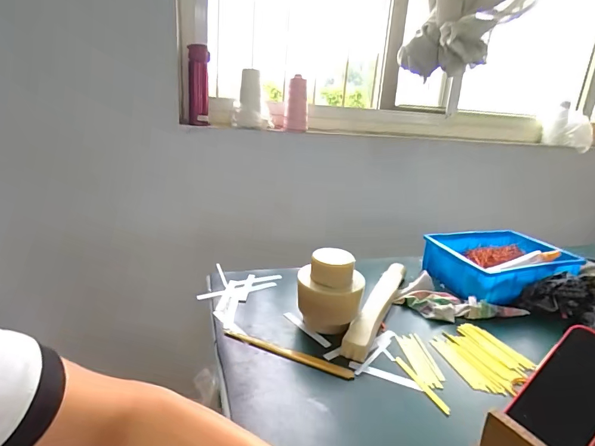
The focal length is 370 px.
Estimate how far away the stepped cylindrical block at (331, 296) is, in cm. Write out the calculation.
Opposite edges: (331, 247), (331, 334)
Real span ≈ 14.6 cm
Span in pixels = 334 - 247 = 87 px
Distance from the camera = focal length * real span / span in pixels = 370 * 14.6 / 87 = 62.1 cm
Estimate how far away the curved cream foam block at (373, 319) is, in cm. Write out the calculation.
Opposite edges: (397, 263), (349, 359)
Real span ≈ 20.0 cm
Span in pixels = sqrt((397 - 349)^2 + (359 - 263)^2) = 107 px
Distance from the camera = focal length * real span / span in pixels = 370 * 20.0 / 107 = 69.2 cm
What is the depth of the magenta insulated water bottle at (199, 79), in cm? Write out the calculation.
Opposite edges: (198, 43), (199, 125)
Real span ≈ 22.5 cm
Span in pixels = sqrt((199 - 198)^2 + (125 - 43)^2) = 82 px
Distance from the camera = focal length * real span / span in pixels = 370 * 22.5 / 82 = 101.5 cm
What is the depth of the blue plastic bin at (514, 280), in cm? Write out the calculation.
Opposite edges: (421, 264), (584, 264)
Real span ≈ 37.1 cm
Span in pixels = 584 - 421 = 163 px
Distance from the camera = focal length * real span / span in pixels = 370 * 37.1 / 163 = 84.2 cm
